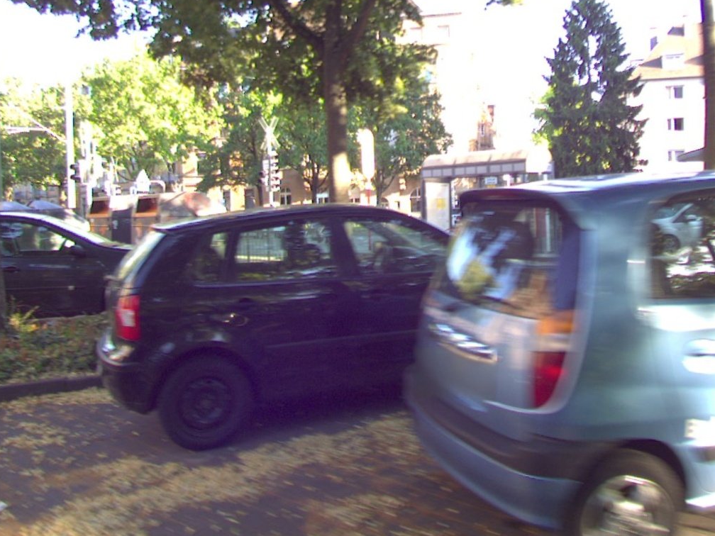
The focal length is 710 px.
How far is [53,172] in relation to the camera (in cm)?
4911

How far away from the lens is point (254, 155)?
62807 mm

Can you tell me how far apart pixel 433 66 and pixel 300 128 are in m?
42.8

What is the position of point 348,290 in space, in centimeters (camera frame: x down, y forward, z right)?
(14, 478, -6)

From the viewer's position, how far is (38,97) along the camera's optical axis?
63556mm

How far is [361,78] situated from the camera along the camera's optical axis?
10643mm

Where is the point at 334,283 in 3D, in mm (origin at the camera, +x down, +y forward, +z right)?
(94, 4730, -147)

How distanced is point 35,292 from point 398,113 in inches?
218

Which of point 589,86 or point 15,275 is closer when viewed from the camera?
point 15,275

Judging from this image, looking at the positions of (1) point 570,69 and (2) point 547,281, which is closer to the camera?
(2) point 547,281

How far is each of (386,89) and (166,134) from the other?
1259 inches

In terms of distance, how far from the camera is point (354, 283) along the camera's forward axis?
4.73m

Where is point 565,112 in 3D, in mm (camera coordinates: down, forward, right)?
(-8863, 40254, 12173)

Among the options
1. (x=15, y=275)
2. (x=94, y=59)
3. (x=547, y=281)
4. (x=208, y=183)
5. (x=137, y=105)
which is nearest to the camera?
(x=547, y=281)

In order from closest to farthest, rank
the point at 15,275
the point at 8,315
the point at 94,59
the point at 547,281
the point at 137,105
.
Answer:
the point at 547,281 < the point at 8,315 < the point at 15,275 < the point at 137,105 < the point at 94,59

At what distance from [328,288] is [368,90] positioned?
256 inches

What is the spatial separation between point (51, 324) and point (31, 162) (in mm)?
56207

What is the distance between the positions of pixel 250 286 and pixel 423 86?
26.4 feet

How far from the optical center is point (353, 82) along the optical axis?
35.4ft

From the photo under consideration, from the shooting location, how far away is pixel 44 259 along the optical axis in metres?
8.73

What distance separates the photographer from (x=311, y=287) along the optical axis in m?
4.66

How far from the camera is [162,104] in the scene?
43168 mm

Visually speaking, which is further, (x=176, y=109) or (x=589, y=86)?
(x=176, y=109)
